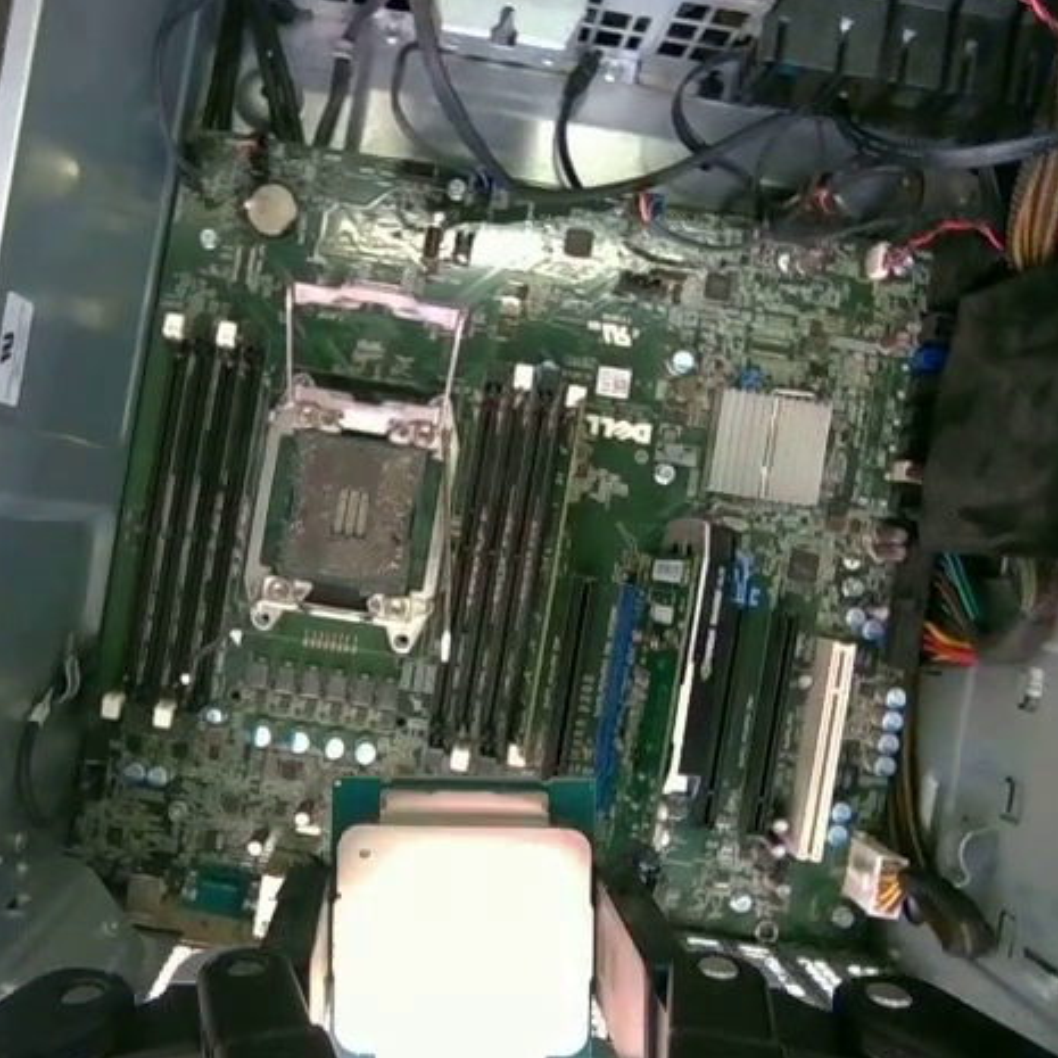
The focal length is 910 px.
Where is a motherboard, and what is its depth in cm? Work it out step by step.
Pixel: (513, 488)
Edges: (121, 522), (883, 642)
Size in pixels = √((883 - 121)² + (642 - 522)²) = 771 px
Physical size ≈ 30.7 cm
Distance = focal length × physical size / size in pixels = 910 × 30.7 / 771 = 36.2 cm
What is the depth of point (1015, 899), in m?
0.295
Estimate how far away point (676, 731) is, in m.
0.291
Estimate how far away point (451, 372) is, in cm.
35.9
